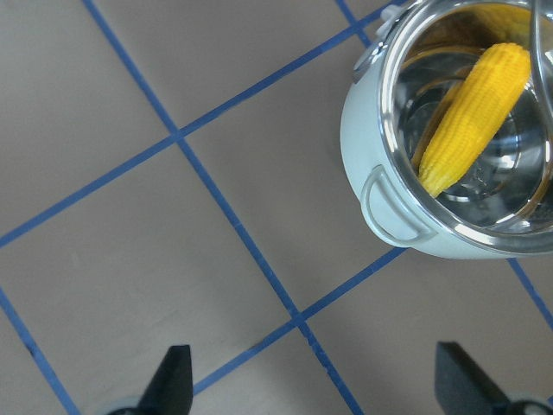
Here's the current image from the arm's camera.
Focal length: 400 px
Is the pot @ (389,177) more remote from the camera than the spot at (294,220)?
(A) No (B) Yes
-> A
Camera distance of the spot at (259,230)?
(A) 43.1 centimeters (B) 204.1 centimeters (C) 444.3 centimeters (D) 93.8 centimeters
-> A
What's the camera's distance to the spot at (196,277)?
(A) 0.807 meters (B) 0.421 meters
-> B
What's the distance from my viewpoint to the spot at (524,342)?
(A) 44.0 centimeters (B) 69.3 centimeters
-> A
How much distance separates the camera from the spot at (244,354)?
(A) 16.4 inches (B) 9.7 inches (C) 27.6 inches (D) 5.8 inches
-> A
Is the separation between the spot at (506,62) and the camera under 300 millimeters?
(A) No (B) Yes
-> A
